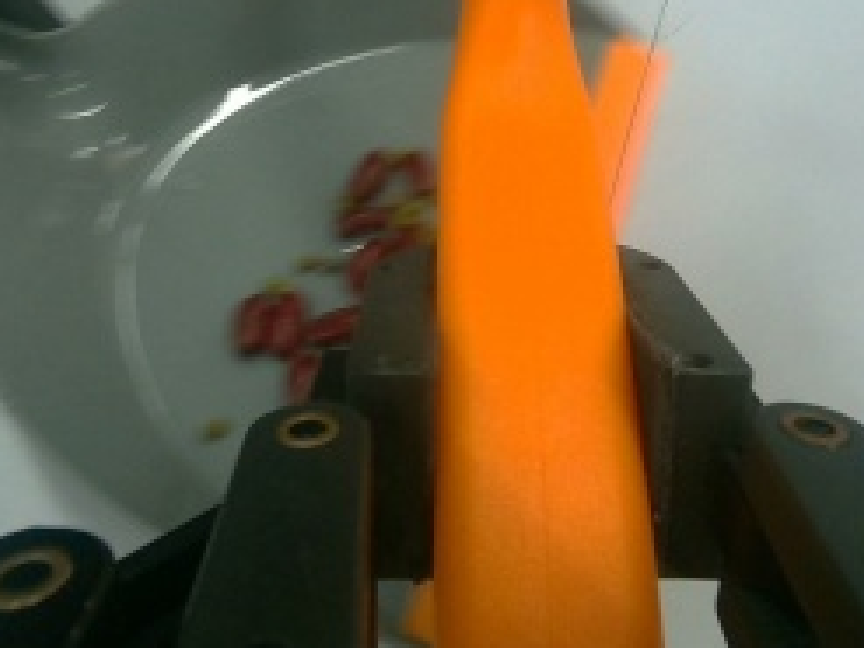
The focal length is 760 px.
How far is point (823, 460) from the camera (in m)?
0.066
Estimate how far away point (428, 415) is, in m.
0.078
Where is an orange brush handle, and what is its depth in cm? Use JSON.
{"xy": [543, 565], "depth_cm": 7.3}
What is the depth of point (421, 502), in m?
0.079
